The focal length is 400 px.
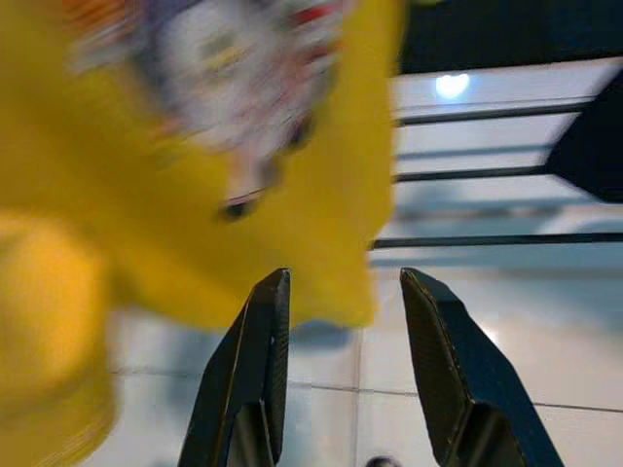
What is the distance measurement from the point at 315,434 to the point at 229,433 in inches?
25.56

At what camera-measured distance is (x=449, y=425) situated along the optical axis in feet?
0.243

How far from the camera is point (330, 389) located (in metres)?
0.668

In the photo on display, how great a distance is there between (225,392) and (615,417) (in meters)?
0.738

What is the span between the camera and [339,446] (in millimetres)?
626

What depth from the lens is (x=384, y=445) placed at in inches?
24.30

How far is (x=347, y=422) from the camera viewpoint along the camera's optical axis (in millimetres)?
638

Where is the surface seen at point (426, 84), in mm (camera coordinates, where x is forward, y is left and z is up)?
(814, -243, 305)

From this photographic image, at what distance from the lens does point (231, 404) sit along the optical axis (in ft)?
0.224

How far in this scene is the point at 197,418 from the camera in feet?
0.225

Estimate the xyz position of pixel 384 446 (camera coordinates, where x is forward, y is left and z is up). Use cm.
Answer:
(61.6, -11.8, -34.3)

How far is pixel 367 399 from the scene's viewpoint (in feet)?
2.134

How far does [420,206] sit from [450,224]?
67 millimetres

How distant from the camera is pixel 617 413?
1.910 feet

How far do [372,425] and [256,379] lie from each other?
639mm

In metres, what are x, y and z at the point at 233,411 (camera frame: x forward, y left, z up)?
(0.067, 0.013, -0.031)
